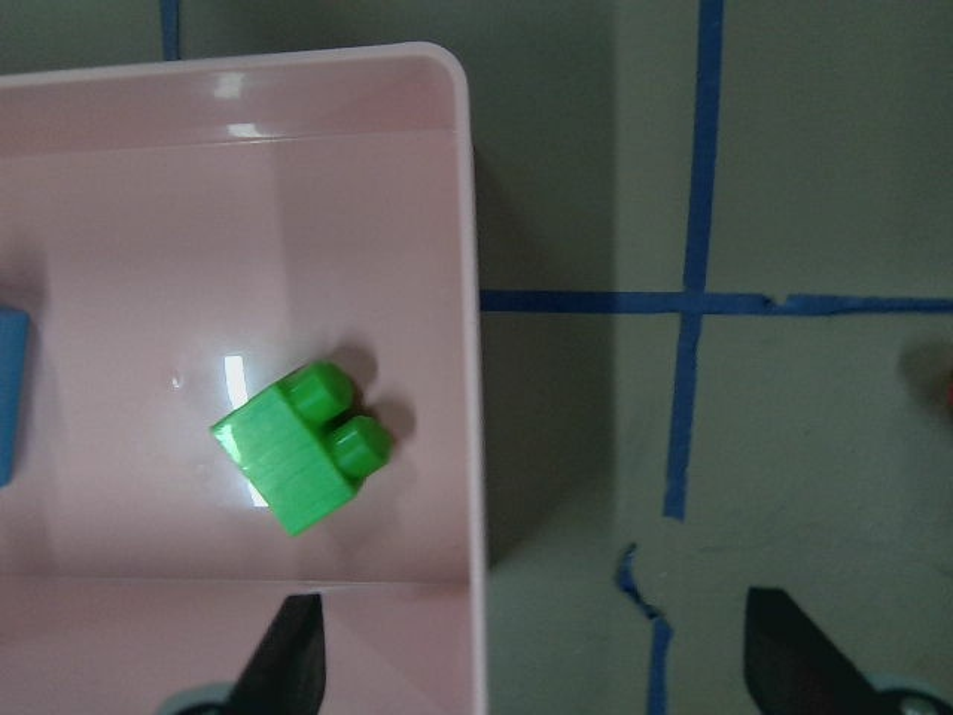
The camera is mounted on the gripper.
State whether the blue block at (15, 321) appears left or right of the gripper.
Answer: In this image, the blue block at (15, 321) sits on the gripper's left.
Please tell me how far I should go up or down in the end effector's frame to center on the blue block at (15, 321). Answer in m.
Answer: The TCP, moving up or down in the tool frame to center on the blue block at (15, 321), needs to go 0.055 m up.
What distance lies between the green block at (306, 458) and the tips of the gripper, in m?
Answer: The distance separating the green block at (306, 458) from the fingertips is 0.174 m.
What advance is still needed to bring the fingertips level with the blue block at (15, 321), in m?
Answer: The gripper's remaining advance to be level with the blue block at (15, 321) is 0.186 m.
